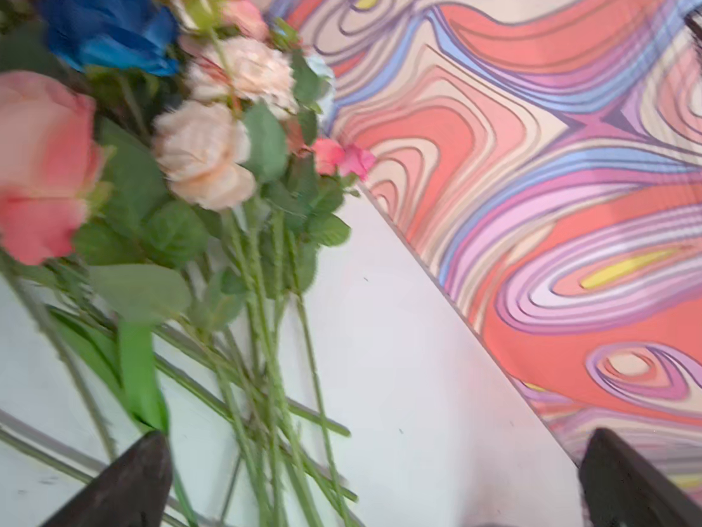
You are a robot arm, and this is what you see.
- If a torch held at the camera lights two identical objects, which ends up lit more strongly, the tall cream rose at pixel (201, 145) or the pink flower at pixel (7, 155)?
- The pink flower
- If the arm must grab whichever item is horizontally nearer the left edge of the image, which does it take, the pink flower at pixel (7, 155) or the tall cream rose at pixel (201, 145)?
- The pink flower
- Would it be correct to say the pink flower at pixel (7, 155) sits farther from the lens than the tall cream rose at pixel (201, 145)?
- No
